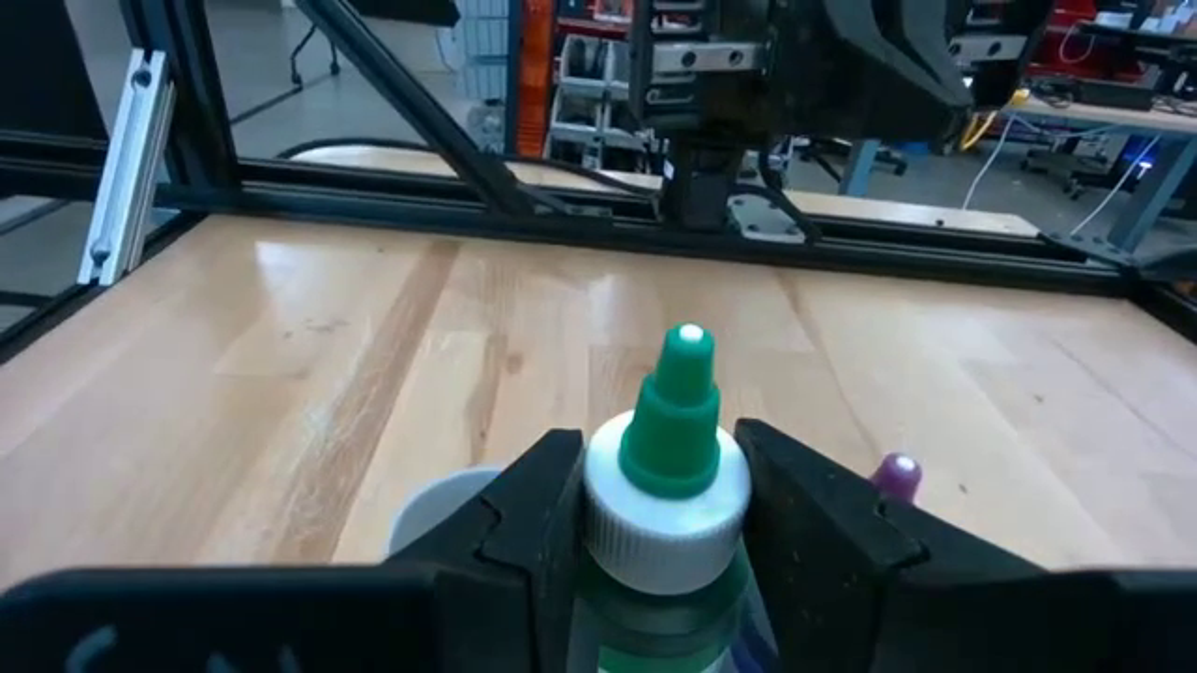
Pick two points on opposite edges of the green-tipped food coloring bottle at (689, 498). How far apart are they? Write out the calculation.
Physical size ≈ 2.4 cm
Edge pixels: (587, 496), (748, 500)
Apparent size = √((748 - 587)² + (500 - 496)²) = 161 px
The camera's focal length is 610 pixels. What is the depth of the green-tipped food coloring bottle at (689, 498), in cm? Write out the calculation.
Depth = focal length × physical size / apparent size = 610 × 2.4 / 161 = 9.1 cm
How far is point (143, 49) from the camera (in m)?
0.375
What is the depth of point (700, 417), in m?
0.085
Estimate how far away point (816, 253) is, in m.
0.463
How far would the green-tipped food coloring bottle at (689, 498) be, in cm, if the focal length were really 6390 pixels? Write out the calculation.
Depth = focal length × physical size / apparent size = 6390 × 2.4 / 161 = 95.3 cm
